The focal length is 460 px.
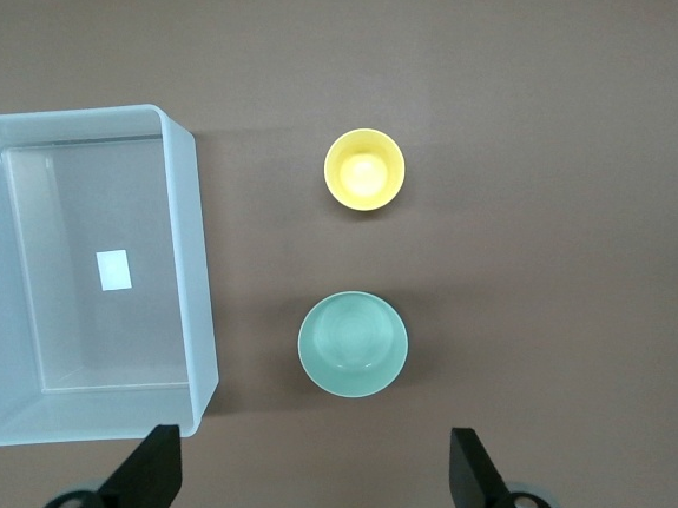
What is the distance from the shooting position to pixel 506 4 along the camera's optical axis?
488 mm

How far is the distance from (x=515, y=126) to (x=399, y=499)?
47.1 centimetres

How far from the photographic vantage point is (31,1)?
1.654 ft

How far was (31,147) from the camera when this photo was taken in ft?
1.73

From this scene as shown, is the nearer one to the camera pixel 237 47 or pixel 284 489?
pixel 237 47

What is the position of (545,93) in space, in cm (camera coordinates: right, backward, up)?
(22.7, -49.9, 17.6)

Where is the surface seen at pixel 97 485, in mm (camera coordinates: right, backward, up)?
(-307, -575, -294)

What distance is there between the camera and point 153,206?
0.53 m

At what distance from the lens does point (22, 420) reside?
0.50 m

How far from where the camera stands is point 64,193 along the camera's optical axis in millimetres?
533

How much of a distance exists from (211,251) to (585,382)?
0.47 meters

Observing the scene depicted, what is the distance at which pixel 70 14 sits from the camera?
0.50m

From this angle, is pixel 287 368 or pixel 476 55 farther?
pixel 287 368

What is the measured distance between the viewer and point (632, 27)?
0.49m

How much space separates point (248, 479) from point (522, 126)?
0.54 metres

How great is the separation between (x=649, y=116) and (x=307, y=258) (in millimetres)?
413

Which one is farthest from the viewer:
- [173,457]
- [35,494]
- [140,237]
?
[35,494]

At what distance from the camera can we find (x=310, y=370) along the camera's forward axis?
0.51 meters

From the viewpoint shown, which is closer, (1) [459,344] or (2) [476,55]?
(2) [476,55]

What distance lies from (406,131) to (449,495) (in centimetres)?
44.9

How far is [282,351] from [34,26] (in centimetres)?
45.5

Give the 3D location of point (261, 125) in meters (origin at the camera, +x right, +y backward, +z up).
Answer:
(-0.087, -0.513, 0.143)

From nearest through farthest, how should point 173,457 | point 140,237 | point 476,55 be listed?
1. point 173,457
2. point 476,55
3. point 140,237
